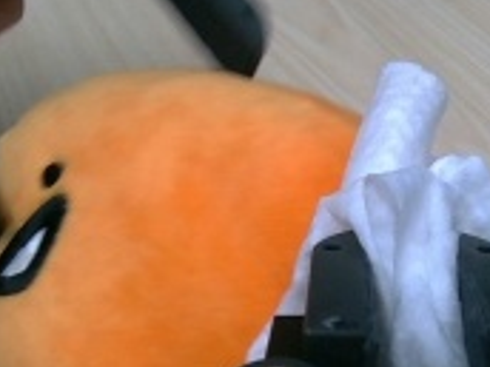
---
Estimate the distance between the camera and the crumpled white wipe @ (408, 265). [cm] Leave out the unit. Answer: 8.6
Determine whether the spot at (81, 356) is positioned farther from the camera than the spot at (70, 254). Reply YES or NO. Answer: NO
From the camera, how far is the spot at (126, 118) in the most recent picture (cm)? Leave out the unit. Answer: 14.6
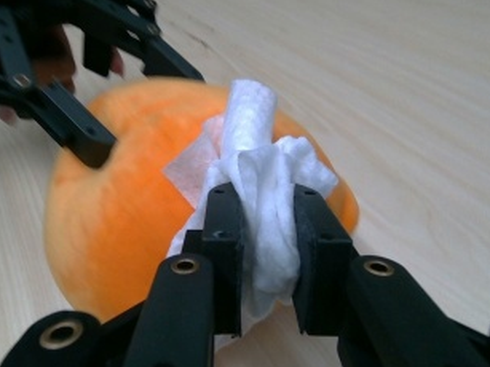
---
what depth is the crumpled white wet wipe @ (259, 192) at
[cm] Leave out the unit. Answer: 9.2
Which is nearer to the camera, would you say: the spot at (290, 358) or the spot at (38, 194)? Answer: spot at (290, 358)
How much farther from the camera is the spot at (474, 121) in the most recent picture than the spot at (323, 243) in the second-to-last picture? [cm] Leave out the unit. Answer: 16.9
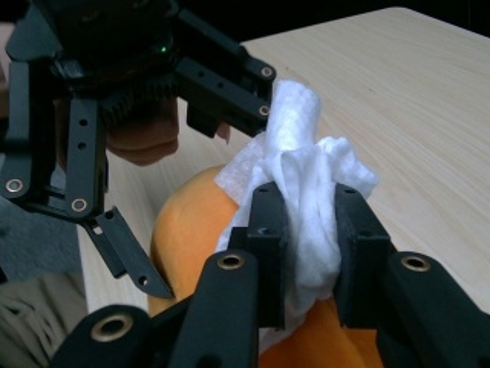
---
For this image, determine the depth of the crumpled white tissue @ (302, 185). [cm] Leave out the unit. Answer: 9.0
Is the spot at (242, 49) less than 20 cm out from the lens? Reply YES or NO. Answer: YES
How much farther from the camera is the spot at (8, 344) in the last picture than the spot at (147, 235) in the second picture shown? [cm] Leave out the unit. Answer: 19.1
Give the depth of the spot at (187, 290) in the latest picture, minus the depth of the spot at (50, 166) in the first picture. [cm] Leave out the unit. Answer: -4.5
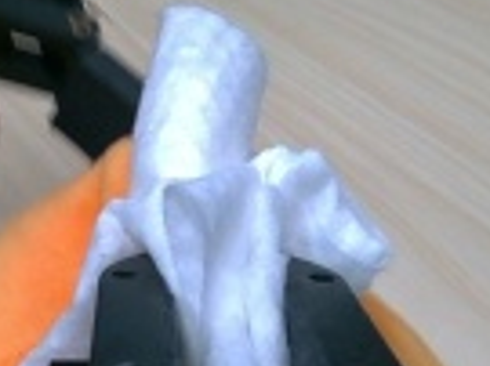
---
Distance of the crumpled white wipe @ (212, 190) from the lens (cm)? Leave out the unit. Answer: 9.5
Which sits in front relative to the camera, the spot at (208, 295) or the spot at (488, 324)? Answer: spot at (208, 295)
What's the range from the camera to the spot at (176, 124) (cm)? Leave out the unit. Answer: 11.2
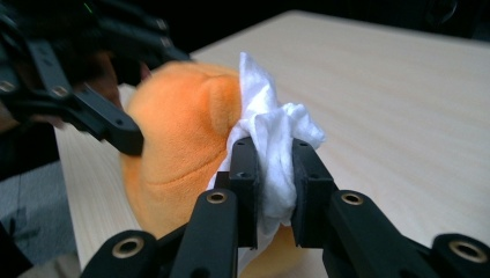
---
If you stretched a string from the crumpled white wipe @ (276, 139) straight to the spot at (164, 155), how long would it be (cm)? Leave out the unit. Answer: 6.6
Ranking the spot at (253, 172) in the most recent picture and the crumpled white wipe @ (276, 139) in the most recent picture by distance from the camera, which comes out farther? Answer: crumpled white wipe @ (276, 139) in the most recent picture
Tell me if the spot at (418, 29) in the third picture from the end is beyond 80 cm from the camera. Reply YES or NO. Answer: NO
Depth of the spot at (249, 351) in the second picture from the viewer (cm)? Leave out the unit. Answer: 16.2
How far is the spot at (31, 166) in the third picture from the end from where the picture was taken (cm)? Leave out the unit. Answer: 12.7
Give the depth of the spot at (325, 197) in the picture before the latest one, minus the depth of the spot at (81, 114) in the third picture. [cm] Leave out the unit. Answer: -2.5
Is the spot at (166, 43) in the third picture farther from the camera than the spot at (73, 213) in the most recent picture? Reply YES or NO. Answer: NO
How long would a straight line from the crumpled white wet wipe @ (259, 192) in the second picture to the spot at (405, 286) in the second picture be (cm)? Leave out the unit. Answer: 4.2
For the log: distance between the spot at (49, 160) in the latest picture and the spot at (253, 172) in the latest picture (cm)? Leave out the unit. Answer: 147.6
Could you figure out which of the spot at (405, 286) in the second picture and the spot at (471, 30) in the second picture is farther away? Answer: spot at (471, 30) in the second picture
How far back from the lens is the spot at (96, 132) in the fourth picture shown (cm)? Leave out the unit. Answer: 17.8
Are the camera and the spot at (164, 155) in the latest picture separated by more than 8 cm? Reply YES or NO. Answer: YES
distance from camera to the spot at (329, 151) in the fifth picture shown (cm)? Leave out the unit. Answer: 27.8
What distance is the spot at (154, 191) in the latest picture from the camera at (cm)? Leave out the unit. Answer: 13.3
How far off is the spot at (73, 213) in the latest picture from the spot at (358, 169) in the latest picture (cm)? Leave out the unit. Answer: 30.7
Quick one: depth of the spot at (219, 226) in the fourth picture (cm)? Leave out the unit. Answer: 9.5
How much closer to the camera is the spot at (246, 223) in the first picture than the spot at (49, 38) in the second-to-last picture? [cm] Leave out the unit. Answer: 6.3
